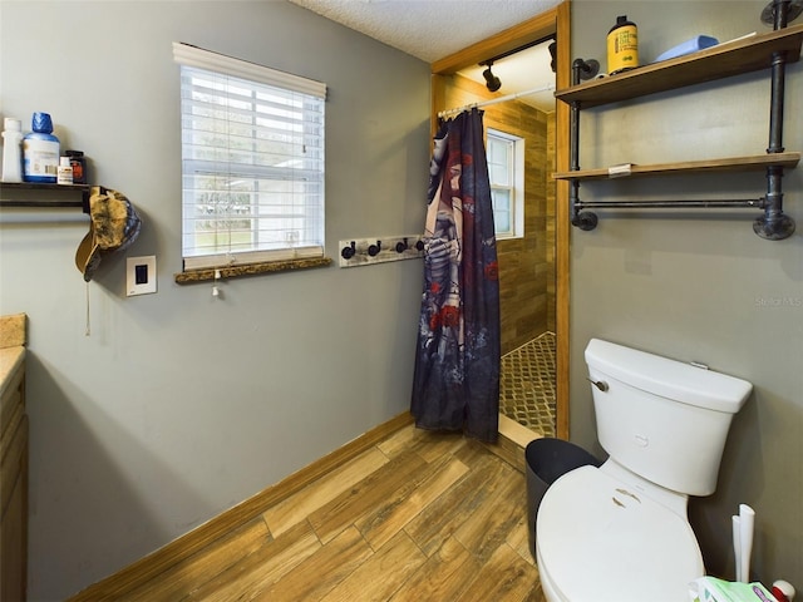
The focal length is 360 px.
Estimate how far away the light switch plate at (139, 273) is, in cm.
124.2
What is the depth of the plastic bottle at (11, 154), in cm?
96.4
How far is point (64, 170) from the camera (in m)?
1.023
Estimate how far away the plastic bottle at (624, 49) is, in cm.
120.4
